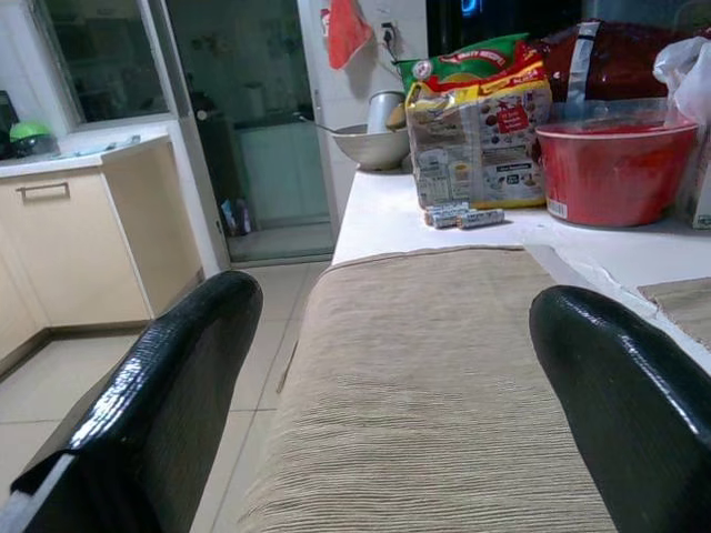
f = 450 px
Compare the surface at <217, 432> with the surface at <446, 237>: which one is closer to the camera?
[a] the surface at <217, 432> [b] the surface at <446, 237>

a

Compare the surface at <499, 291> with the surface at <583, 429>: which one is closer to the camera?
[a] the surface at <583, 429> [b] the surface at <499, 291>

a

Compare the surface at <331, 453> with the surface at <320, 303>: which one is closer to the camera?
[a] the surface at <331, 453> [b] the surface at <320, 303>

a

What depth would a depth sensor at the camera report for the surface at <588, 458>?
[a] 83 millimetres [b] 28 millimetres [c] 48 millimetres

a

